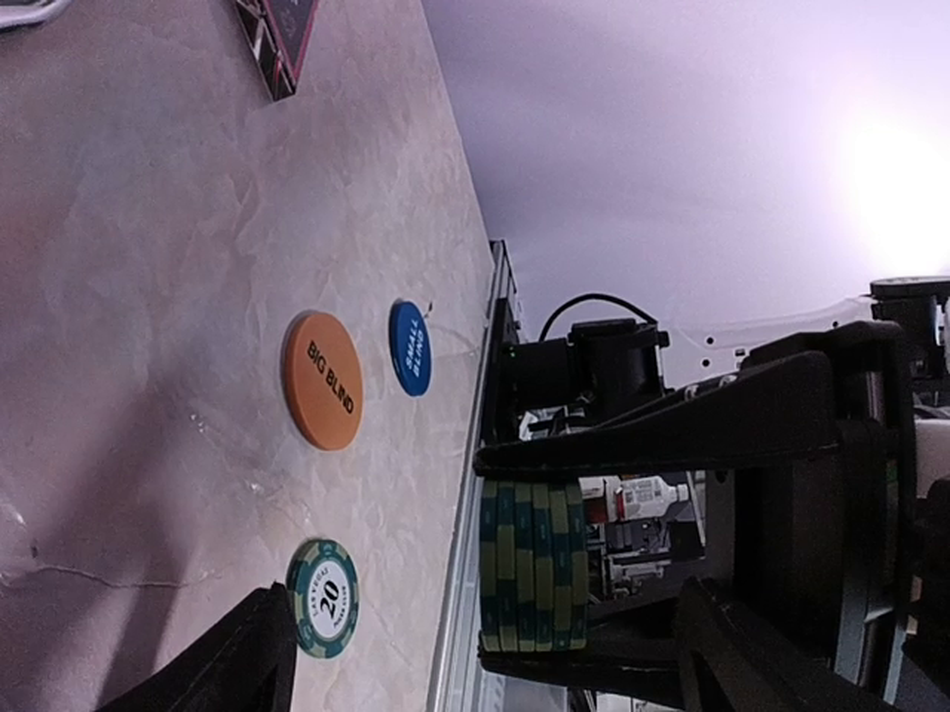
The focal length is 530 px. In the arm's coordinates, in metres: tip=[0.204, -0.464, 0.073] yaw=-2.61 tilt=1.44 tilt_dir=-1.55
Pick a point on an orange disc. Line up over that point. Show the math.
Orange disc: at (321, 362)
Going straight down, the gripper lands at: (483, 615)
Error right in the picture ~ 0.022 m, after correcting for the viewing angle (in raw pixels, the point is left of the landing spot)
Error up in the picture ~ 0.085 m
Picture right, in the arm's axes = (cos(yaw), sin(yaw)) = (cos(-2.61), sin(-2.61)) = (-0.862, -0.507)
Picture up, in the arm's axes = (-sin(yaw), cos(yaw)) = (0.507, -0.862)
Move = error right * picture right + error up * picture up = 0.022 * (-0.862, -0.507) + 0.085 * (0.507, -0.862) = (0.024, -0.084) m
Target = tip + move = (0.204, -0.464) + (0.024, -0.084) = (0.228, -0.548) m
Length of the move = sqrt(0.024**2 + (-0.084)**2) = 0.087 m
Lined up before moving (within 0.02 m)? 0.087 >= 0.02, so no
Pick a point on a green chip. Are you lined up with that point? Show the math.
Green chip: at (321, 574)
Going straight down, the gripper lands at: (483, 615)
Error right in the picture ~ 0.042 m, after correcting for the viewing angle (in raw pixels, the point is left of the landing spot)
Error up in the picture ~ 0.017 m
Picture right, in the arm's axes = (cos(yaw), sin(yaw)) = (cos(-2.61), sin(-2.61)) = (-0.862, -0.507)
Picture up, in the arm's axes = (-sin(yaw), cos(yaw)) = (0.507, -0.862)
Move = error right * picture right + error up * picture up = 0.042 * (-0.862, -0.507) + 0.017 * (0.507, -0.862) = (-0.028, -0.036) m
Target = tip + move = (0.204, -0.464) + (-0.028, -0.036) = (0.176, -0.500) m
Length of the move = sqrt((-0.028)**2 + (-0.036)**2) = 0.046 m
Lined up (within 0.02 m)? 0.046 >= 0.02, so no
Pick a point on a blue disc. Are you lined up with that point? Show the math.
Blue disc: at (410, 349)
Going straight down, the gripper lands at: (483, 615)
Error right in the picture ~ 0.097 m, after correcting for the viewing angle (in raw pixels, the point is left of the landing spot)
Error up in the picture ~ 0.139 m
Picture right, in the arm's axes = (cos(yaw), sin(yaw)) = (cos(-2.61), sin(-2.61)) = (-0.862, -0.507)
Picture up, in the arm's axes = (-sin(yaw), cos(yaw)) = (0.507, -0.862)
Move = error right * picture right + error up * picture up = 0.097 * (-0.862, -0.507) + 0.139 * (0.507, -0.862) = (-0.013, -0.169) m
Target = tip + move = (0.204, -0.464) + (-0.013, -0.169) = (0.191, -0.633) m
Length of the move = sqrt((-0.013)**2 + (-0.169)**2) = 0.169 m
Lined up (within 0.02 m)? 0.169 >= 0.02, so no
